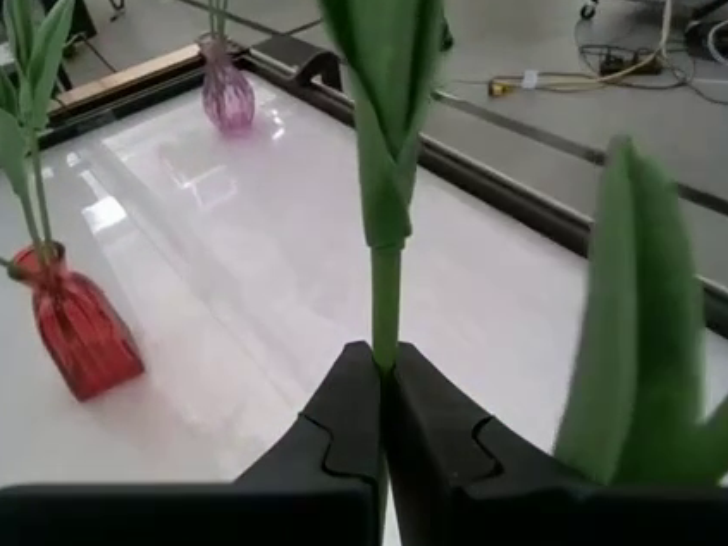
Q: At what distance from the camera does the spot at (x=162, y=212) appear?
A: 0.564 metres
Q: How far does the camera sit from the spot at (x=111, y=97)?
A: 0.775 metres
Q: The spot at (x=460, y=434) is how far from the camera?
A: 0.069 metres
Q: Guess how far the spot at (x=169, y=421) is from the lens.
A: 0.378 metres
Q: depth of the spot at (x=43, y=386)
A: 0.408 metres
Q: Who's closer to the camera, the spot at (x=269, y=204) or the spot at (x=680, y=140)?
A: The spot at (x=269, y=204)
